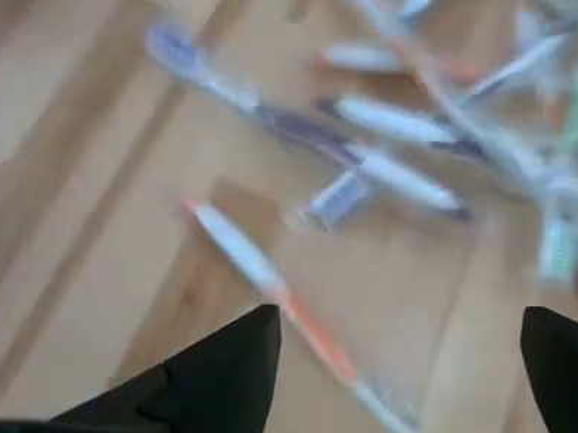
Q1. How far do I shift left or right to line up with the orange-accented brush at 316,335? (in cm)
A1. 3.1 to the left

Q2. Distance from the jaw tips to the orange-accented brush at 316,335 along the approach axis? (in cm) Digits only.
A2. 10.2

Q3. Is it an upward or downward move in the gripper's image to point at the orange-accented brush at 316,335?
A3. down

